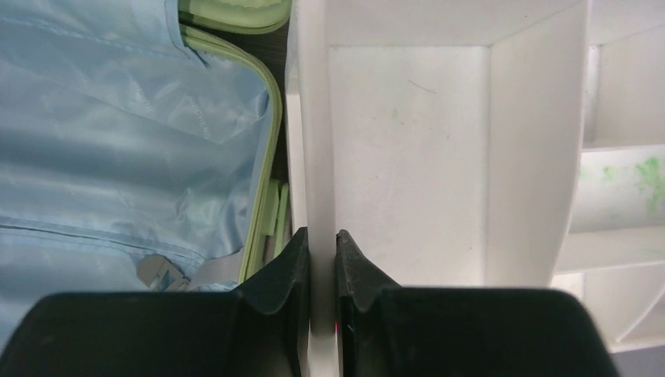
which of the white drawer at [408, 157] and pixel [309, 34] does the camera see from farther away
It's the white drawer at [408, 157].
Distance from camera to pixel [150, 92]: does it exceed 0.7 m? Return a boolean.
false
